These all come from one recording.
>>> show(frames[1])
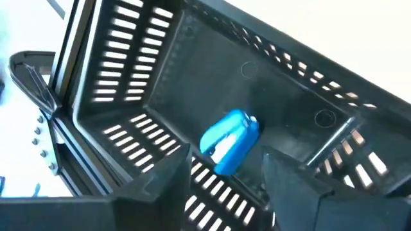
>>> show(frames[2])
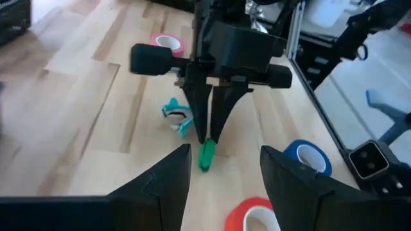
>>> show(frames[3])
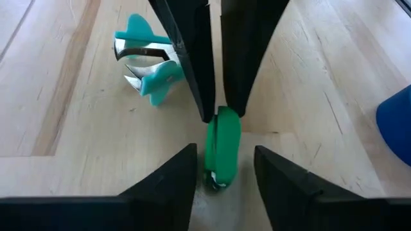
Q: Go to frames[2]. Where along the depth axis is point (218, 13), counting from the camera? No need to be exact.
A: 21 centimeters
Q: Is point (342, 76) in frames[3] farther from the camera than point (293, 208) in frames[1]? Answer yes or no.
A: yes
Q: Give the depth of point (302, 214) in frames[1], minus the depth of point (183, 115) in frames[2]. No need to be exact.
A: -22 centimeters
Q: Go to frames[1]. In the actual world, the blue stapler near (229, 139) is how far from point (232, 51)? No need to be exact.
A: 6 centimeters
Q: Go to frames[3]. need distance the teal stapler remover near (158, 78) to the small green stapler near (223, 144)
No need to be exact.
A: 5 centimeters
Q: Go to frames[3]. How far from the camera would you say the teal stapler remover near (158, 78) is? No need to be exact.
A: 11 centimeters
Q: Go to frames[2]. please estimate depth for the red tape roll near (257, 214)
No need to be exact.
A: 21 centimeters
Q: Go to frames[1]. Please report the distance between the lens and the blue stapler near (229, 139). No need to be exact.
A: 13 centimeters
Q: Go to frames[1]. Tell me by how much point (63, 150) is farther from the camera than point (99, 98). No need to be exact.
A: 9 centimeters
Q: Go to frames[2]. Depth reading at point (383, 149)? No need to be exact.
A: 28 centimeters
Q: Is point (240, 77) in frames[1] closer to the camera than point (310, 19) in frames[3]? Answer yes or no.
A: yes
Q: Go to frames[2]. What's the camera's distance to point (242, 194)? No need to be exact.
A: 24 centimeters
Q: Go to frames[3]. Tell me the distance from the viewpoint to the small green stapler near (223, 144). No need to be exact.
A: 10 centimeters
